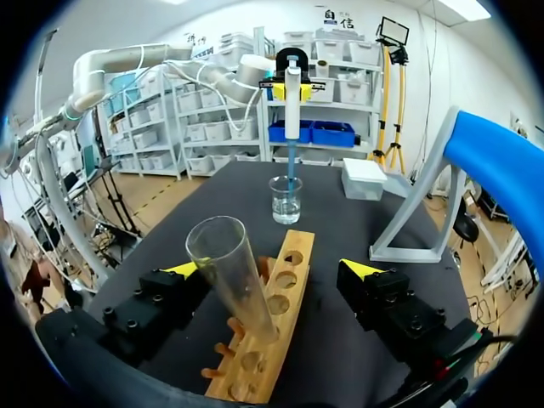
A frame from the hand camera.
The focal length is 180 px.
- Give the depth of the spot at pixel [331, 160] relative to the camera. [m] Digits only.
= 1.907
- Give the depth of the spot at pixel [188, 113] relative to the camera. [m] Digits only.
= 1.840
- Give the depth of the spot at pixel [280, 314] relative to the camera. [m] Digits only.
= 0.136
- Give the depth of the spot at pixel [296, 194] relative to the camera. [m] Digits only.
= 0.336
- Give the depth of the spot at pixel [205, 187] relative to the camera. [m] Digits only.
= 0.533
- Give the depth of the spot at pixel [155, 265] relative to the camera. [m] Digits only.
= 0.271
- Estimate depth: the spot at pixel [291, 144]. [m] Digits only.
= 0.301
